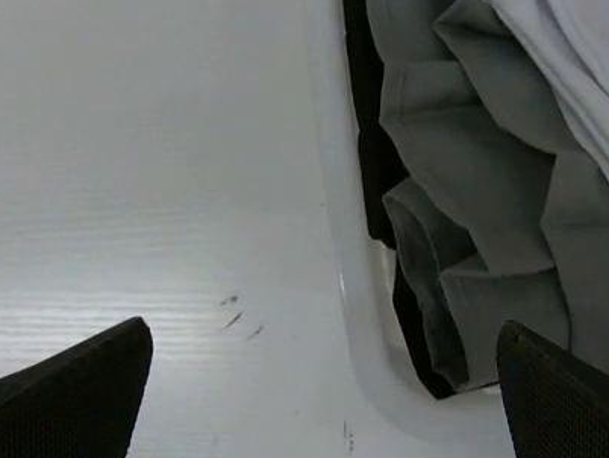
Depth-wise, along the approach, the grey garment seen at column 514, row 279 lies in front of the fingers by 1.8 inches.
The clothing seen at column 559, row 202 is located 4.3 inches from the end effector's fingertips.
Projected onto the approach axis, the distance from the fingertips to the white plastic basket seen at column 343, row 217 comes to 3.1 inches.
